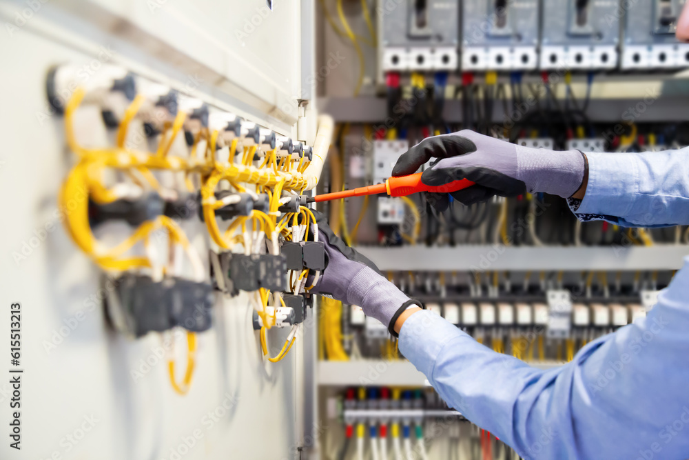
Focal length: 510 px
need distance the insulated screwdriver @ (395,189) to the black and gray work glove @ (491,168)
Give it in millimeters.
~123 mm
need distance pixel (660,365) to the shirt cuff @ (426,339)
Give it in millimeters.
~218 mm
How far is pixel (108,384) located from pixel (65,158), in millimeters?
~166 mm
